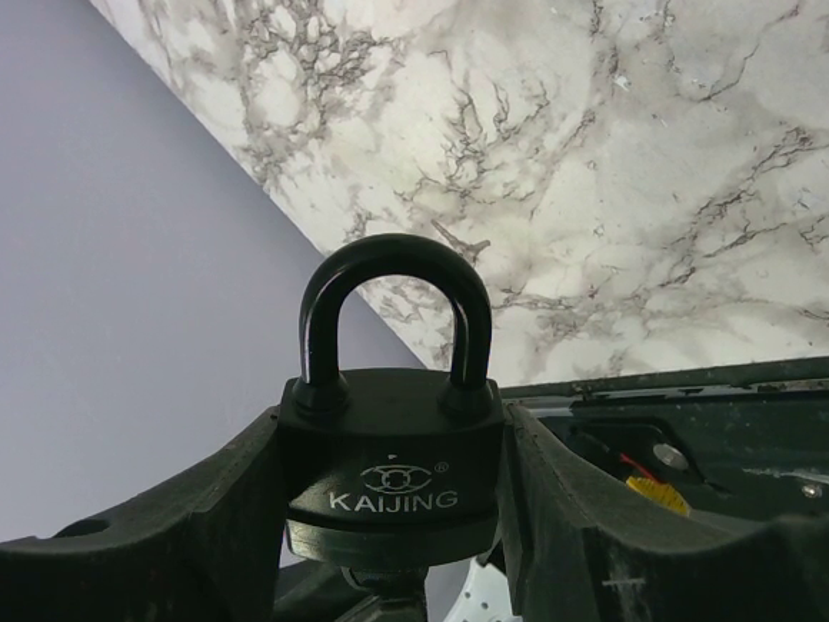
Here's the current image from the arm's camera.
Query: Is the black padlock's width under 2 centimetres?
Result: No
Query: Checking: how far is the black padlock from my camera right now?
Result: ~12.6 centimetres
